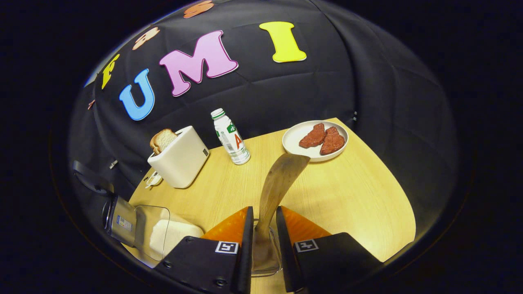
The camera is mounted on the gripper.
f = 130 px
Width-wise, the small bottle comes in at 0.058m.
The camera sees the plate at a depth of 0.350m.
The white toaster has a depth from the camera of 0.374m.
